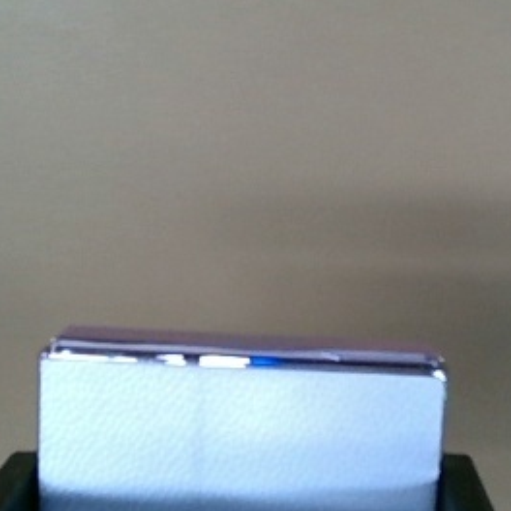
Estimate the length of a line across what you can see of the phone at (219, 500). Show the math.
True size ≈ 7.3 cm
Edges: (42, 499), (435, 502)
Apparent size = sqrt((435 - 42)^2 + (502 - 499)^2) = 393 px
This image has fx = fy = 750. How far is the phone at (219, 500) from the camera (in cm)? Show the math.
Depth = focal length * true size / apparent size = 750 * 7.3 / 393 = 13.9 cm
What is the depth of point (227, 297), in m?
0.399
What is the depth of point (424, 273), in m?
0.401
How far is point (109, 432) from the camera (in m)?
0.138
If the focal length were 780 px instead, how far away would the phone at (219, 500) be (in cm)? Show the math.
Depth = focal length * true size / apparent size = 780 * 7.3 / 393 = 14.5 cm
